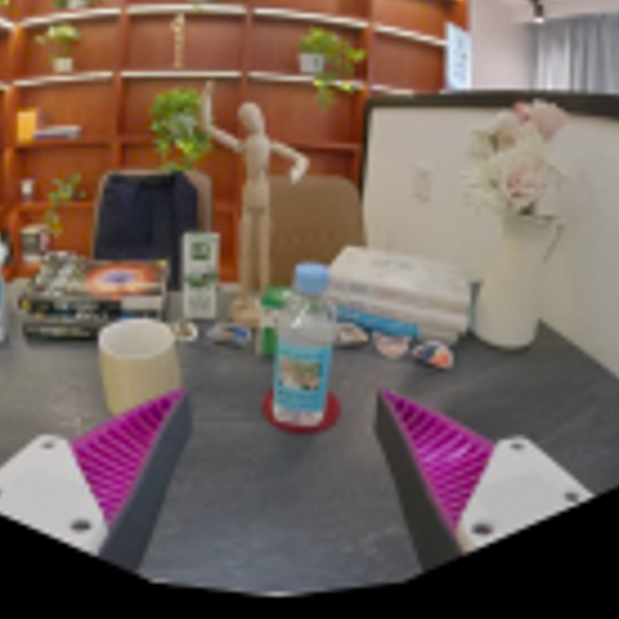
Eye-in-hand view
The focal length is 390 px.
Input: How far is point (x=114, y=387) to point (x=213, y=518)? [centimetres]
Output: It's about 16.6 centimetres.
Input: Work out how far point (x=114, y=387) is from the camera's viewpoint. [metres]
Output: It's 0.359 metres away.
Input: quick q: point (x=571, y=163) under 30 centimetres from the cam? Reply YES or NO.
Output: NO
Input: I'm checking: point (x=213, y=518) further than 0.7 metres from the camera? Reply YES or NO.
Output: NO
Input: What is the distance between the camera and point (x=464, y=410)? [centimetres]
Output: About 43.9 centimetres from the camera.
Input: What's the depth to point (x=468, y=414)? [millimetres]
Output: Roughly 429 millimetres from the viewpoint.
